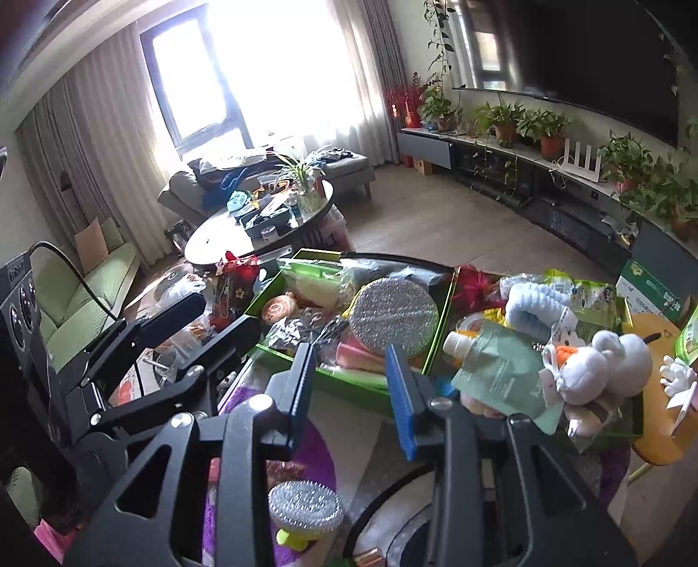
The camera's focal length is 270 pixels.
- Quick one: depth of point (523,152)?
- 1154 mm
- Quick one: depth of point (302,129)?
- 2149 mm
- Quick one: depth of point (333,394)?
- 319 mm
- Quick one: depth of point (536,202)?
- 1182 mm
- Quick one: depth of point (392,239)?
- 1503 mm
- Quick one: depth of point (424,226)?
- 1542 mm
